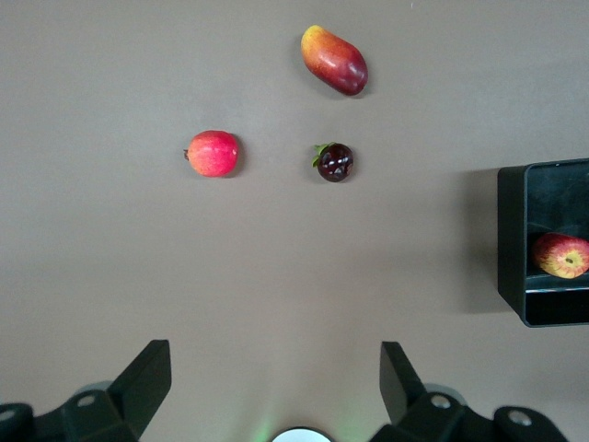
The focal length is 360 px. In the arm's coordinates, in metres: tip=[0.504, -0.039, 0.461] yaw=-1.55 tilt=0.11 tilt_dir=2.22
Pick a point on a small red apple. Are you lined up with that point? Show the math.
Small red apple: at (212, 152)
Spot straight below the gripper: (315, 219)
Gap right in the image ≈ -0.156 m
Gap up in the image ≈ 0.115 m
Image right, in the arm's axes = (cos(yaw), sin(yaw)) = (cos(-1.55), sin(-1.55)) = (0.021, -1.000)
Image up, in the arm's axes = (-sin(yaw), cos(yaw)) = (1.000, 0.021)
Move = gap right × image right + gap up × image up = -0.156 × (0.021, -1.000) + 0.115 × (1.000, 0.021) = (0.112, 0.158) m
New position = tip + move = (0.504, -0.039) + (0.112, 0.158) = (0.616, 0.119) m
Distance to move = √(0.112² + 0.158²) = 0.194 m
Lined up (within 0.02 m)? 0.194 ≥ 0.02, so no
